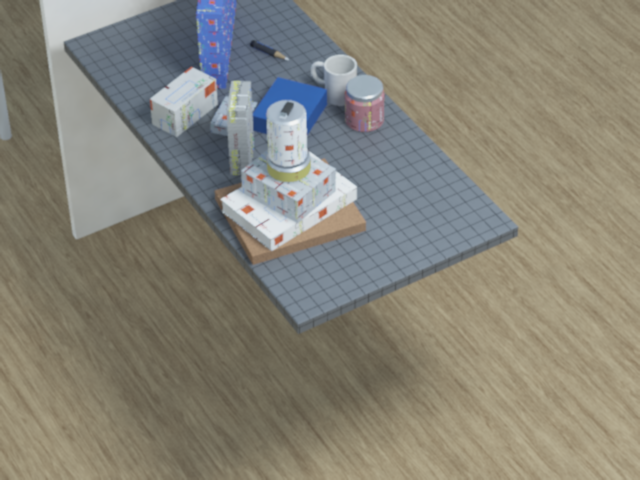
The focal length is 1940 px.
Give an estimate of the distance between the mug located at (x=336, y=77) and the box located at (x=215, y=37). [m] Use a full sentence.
The distance separating the mug located at (x=336, y=77) and the box located at (x=215, y=37) is roughly 0.27 metres.
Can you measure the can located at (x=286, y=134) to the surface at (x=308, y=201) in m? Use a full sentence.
The real-world distance between the can located at (x=286, y=134) and the surface at (x=308, y=201) is approximately 0.15 metres.
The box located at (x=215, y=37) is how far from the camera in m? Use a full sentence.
From the lens, the box located at (x=215, y=37) is about 4.03 metres away.
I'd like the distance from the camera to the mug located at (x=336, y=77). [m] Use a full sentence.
The range from the camera to the mug located at (x=336, y=77) is 4.03 metres.
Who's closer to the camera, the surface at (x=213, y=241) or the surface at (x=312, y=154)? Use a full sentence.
The surface at (x=213, y=241) and the surface at (x=312, y=154) differ in depth, and the closer of them is the surface at (x=312, y=154).
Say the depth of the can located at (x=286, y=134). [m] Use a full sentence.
Looking through the camera, the can located at (x=286, y=134) is about 3.65 metres away.
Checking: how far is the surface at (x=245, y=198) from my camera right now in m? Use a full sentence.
Looking through the camera, the surface at (x=245, y=198) is about 3.79 metres away.
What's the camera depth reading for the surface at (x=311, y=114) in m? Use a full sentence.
The depth of the surface at (x=311, y=114) is 4.00 metres.
